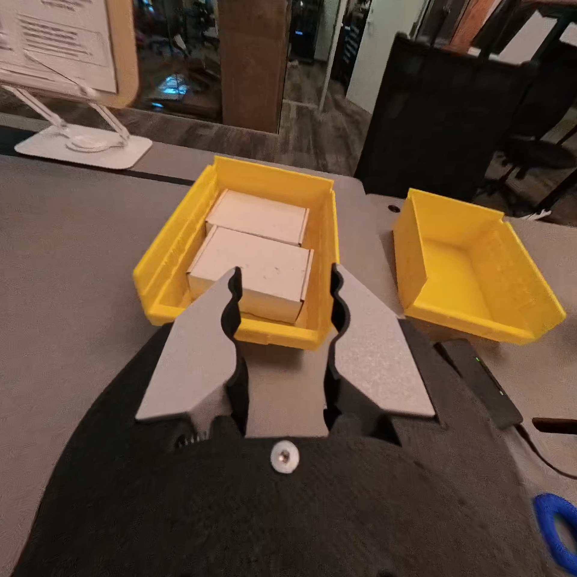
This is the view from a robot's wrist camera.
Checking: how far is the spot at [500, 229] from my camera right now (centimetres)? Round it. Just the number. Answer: 51
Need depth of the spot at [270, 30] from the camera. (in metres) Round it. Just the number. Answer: 1.99
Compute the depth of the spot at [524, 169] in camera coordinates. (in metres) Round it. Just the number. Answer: 1.98
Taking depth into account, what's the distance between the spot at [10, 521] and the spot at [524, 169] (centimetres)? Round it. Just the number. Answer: 303
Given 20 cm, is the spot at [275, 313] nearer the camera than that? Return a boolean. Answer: false
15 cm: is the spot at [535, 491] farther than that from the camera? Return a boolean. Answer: true
